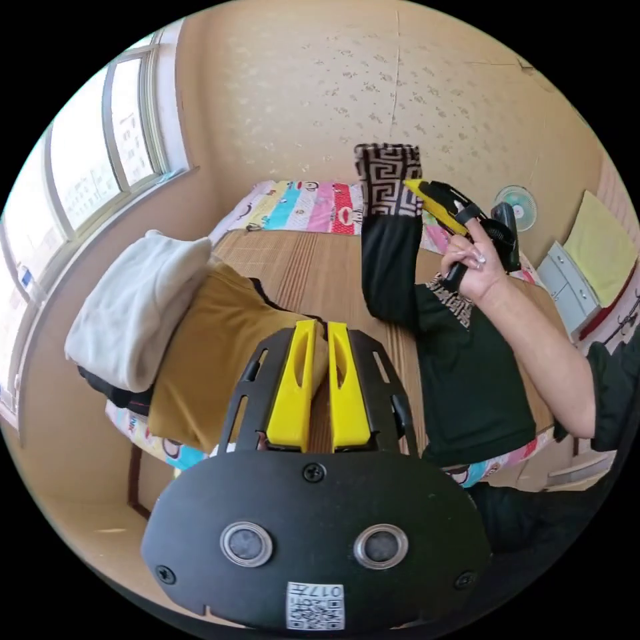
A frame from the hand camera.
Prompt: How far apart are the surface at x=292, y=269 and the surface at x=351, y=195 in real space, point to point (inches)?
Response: 32.0 in

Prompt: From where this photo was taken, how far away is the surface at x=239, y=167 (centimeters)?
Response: 106.4 cm

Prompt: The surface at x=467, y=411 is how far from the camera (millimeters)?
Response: 372 mm

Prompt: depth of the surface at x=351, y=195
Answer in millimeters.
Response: 1031 mm

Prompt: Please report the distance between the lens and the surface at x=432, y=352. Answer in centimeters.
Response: 46.4 cm

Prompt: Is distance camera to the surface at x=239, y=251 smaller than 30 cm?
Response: no

